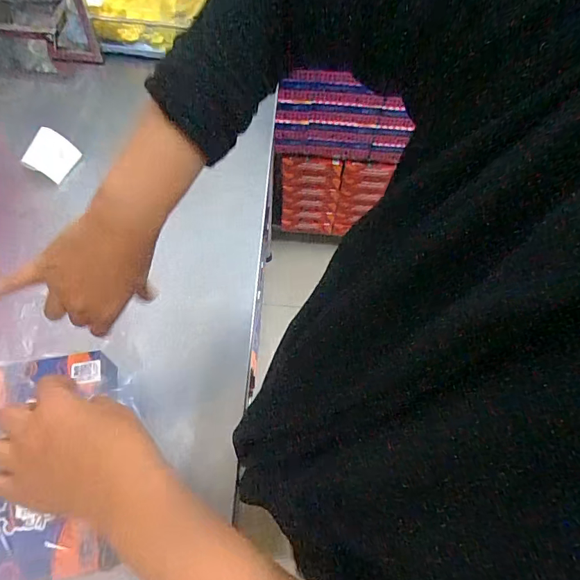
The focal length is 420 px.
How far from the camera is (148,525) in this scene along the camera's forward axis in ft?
0.781

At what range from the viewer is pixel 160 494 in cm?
25.0

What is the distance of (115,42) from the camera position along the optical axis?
0.796 meters

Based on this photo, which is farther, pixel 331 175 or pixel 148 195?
pixel 331 175

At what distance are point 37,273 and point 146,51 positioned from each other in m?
0.637

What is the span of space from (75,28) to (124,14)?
0.090 meters

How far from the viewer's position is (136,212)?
31.8 centimetres

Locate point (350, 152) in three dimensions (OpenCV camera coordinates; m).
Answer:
(0.178, -0.404, 1.240)

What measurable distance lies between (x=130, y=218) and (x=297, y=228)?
128.0 cm

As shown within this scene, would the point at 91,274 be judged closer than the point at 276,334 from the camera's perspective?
Yes

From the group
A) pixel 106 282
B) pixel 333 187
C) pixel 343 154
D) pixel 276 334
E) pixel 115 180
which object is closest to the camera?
pixel 115 180

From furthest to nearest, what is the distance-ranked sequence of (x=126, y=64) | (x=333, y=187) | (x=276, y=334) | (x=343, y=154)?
1. (x=276, y=334)
2. (x=333, y=187)
3. (x=343, y=154)
4. (x=126, y=64)

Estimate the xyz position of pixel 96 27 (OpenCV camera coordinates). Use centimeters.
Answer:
(-34.9, -47.2, 76.1)

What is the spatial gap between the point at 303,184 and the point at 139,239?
3.571 ft

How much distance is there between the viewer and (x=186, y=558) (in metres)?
0.234

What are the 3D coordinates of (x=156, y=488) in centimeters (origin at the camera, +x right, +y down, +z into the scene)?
(-7.9, 11.8, 25.2)

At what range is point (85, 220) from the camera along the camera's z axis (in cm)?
30.2

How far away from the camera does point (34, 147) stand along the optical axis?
24.06 inches

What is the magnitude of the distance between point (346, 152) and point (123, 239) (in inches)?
40.76

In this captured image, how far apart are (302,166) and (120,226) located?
1.040 metres

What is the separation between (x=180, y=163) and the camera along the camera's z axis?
12.49 inches

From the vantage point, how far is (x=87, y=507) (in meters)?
0.247

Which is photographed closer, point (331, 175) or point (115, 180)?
point (115, 180)
